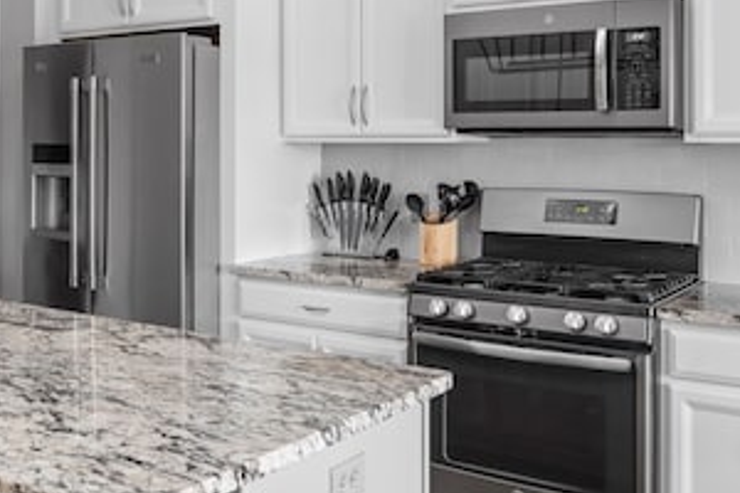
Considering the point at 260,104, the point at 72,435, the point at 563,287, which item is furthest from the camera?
the point at 260,104

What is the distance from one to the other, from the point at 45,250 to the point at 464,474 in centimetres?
177

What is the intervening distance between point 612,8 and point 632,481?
1340mm

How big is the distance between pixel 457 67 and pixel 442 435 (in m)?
1.16

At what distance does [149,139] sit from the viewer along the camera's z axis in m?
3.60

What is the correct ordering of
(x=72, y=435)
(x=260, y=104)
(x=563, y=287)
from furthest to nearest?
1. (x=260, y=104)
2. (x=563, y=287)
3. (x=72, y=435)

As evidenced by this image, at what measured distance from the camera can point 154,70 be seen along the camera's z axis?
3.57 metres

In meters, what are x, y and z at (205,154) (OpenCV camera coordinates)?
(-0.58, -0.33, 3.62)

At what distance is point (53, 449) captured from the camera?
149 cm

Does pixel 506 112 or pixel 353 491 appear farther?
pixel 506 112

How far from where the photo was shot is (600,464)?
309 cm

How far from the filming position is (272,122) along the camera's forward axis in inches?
151

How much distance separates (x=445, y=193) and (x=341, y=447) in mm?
2135

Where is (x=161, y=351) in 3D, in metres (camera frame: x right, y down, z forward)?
(-0.44, 0.22, 2.19)

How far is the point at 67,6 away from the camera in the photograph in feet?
13.2

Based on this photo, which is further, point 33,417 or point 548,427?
point 548,427

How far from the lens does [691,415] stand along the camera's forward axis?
300cm

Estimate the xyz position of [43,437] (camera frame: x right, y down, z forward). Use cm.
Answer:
(-49, 29, 155)

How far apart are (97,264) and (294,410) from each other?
2219 millimetres

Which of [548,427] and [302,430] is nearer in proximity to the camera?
[302,430]

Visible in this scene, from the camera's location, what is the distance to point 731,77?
10.2 feet

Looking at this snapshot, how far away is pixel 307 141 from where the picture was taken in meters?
3.89

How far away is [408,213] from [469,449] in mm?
1047
